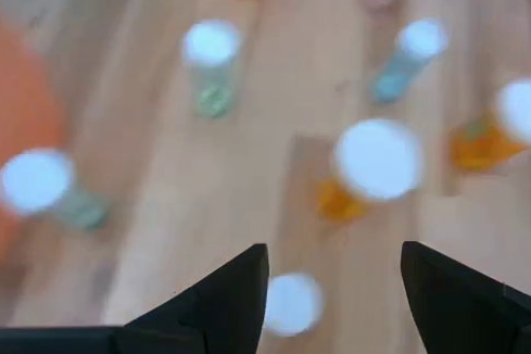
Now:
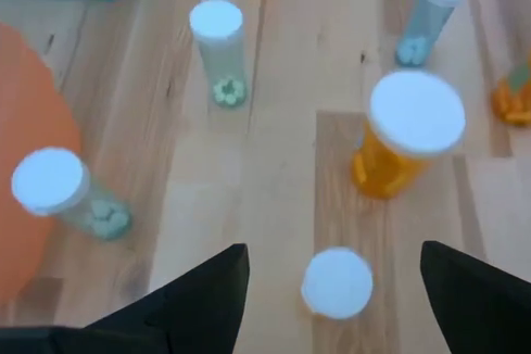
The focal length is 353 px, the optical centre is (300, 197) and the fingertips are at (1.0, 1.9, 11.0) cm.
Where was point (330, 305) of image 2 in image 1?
[280, 324]
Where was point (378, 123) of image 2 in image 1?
[344, 165]
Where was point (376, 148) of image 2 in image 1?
[340, 185]
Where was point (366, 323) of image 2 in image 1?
[309, 338]
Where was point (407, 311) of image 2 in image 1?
[346, 329]
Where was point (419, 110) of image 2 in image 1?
[381, 160]
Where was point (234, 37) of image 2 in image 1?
[227, 61]
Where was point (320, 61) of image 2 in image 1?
[304, 83]
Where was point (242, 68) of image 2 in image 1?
[230, 78]
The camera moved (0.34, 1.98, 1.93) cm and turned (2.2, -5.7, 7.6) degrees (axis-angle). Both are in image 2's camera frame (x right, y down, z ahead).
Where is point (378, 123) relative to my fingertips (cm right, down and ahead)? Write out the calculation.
In image 1: (344, 165)
Lens distortion: small
Without the rotation = (344, 165) rotated by (-2.2, 5.7, -7.6) degrees = (376, 170)
Disparity in y = 170 − 123 = 47 px
Pixels from centre = 170 − 197 = -27 px
Depth = (focal length × move down − pixels from centre × move ahead) / disparity = (353 × 1.98 − (-27) × 1.93) / 47 = (698.94 − (-52.11)) / 47 = 751.05 / 47 = 16.0 cm
Right of the camera = (x − centre x) × depth / focal length = (378 − 300) × 16.0 / 353 = 3.5 cm
Down from the camera = (y − centre y) × depth / focal length = (123 − 197) × 16.0 / 353 = -3.4 cm
From the fingertips = (right, down, depth) − fingertips = (3.5, -3.4, 16.0) − (1.0, 1.9, 11.0) = (2.5, -5.3, 5.0) cm
Is that point where the fingertips would close? no
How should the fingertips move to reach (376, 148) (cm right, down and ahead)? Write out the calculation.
In image 1: (340, 185)
Lens distortion: small
Without the rotation = (340, 185) rotated by (-2.2, 5.7, -7.6) degrees = (375, 191)
Disparity in y = 191 − 148 = 43 px
Pixels from centre = 191 − 197 = -6 px
Depth = (focal length × move down − pixels from centre × move ahead) / disparity = (353 × 1.98 − (-6) × 1.93) / 43 = (698.94 − (-11.58)) / 43 = 710.52 / 43 = 16.5 cm
Right of the camera = (x − centre x) × depth / focal length = (376 − 300) × 16.5 / 353 = 3.6 cm
Down from the camera = (y − centre y) × depth / focal length = (148 − 197) × 16.5 / 353 = -2.3 cm
From the fingertips = (right, down, depth) − fingertips = (3.6, -2.3, 16.5) − (1.0, 1.9, 11.0) = (2.6, -4.2, 5.5) cm
Is that point where the fingertips would close? no
